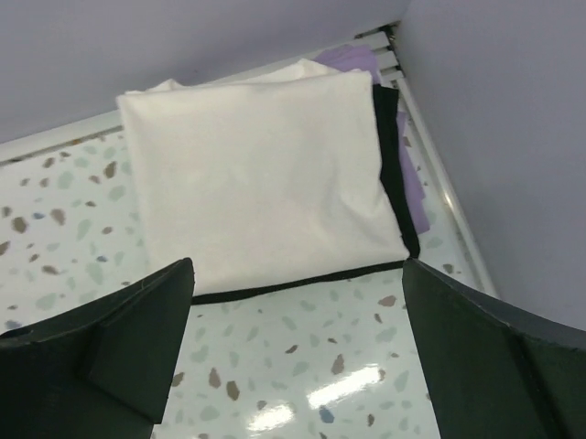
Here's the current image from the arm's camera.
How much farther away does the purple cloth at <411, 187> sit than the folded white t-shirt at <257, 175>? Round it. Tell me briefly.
Something like 0.06 m.
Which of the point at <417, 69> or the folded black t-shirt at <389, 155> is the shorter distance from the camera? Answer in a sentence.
The folded black t-shirt at <389, 155> is nearer the lens.
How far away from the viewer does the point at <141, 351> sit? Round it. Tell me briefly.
Depth: 0.10 m.
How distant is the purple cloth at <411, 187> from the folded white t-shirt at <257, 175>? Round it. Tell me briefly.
Around 0.18 m, point to point.
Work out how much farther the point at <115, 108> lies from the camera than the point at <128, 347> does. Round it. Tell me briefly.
Just about 0.32 m.
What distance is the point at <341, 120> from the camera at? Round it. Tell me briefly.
Roughly 0.38 m from the viewpoint.
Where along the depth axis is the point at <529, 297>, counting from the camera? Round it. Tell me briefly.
About 0.40 m from the camera.
